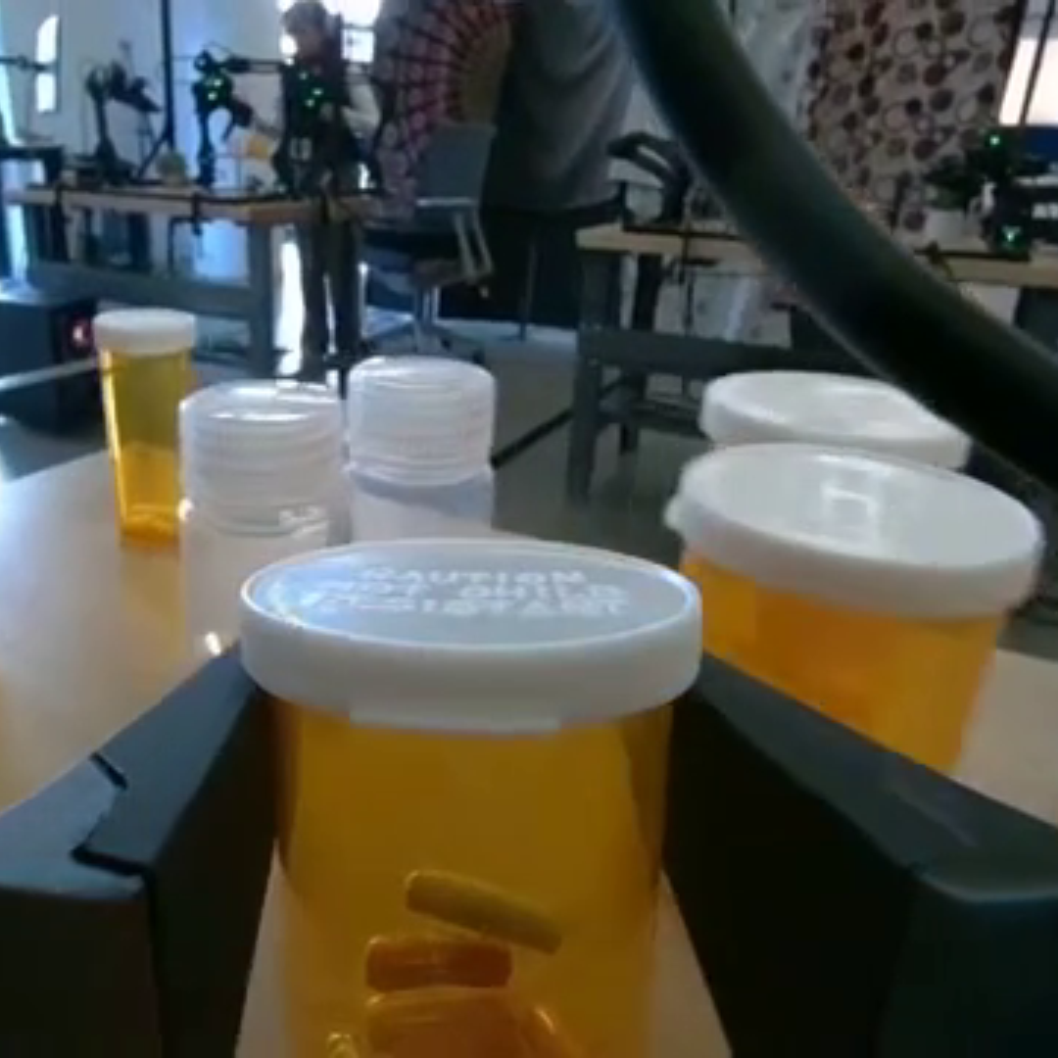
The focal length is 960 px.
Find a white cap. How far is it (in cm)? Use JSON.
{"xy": [427, 650], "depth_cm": 8.2}
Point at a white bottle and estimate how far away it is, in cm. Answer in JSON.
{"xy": [418, 409], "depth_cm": 19.8}
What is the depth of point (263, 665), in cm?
8.8
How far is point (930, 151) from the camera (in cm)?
307.4
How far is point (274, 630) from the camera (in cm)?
8.8
